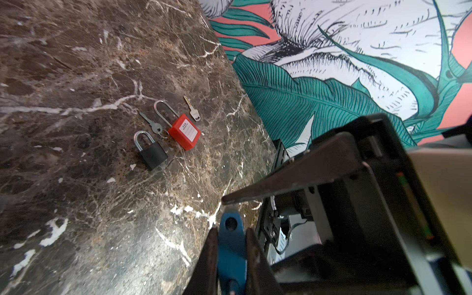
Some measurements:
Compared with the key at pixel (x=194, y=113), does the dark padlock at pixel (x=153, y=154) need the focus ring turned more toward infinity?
no
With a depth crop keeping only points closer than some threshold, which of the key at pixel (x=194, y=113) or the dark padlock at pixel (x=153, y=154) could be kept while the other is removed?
the dark padlock
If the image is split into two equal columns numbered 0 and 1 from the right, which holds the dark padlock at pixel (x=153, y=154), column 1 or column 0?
column 1
